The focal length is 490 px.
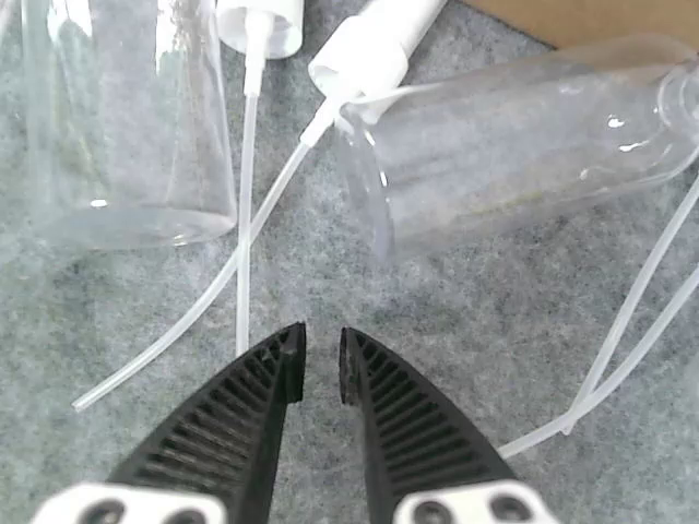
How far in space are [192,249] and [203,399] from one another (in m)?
0.071

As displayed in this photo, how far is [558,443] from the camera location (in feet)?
0.548

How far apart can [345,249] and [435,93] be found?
0.057 meters

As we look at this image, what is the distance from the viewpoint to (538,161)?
0.153 metres

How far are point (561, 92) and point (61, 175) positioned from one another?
148mm

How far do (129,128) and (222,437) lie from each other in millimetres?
95

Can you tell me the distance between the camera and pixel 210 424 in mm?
97

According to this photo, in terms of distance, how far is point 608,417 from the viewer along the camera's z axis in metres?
0.170

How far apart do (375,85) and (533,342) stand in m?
0.100

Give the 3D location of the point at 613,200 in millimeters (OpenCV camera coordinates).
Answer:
(89, -22, 174)

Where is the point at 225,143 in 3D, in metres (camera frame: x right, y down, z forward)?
(-0.043, -0.038, 0.158)

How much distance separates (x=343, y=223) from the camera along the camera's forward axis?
16.7 centimetres

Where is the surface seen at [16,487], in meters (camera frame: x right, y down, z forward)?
(-0.104, 0.069, 0.149)

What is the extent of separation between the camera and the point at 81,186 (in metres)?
0.136

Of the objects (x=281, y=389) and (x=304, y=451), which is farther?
(x=304, y=451)

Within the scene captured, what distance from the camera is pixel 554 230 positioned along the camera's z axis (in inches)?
6.81

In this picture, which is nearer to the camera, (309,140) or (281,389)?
(281,389)

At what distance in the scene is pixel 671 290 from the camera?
6.87 inches

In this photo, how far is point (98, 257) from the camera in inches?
6.21

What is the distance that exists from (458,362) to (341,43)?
110mm
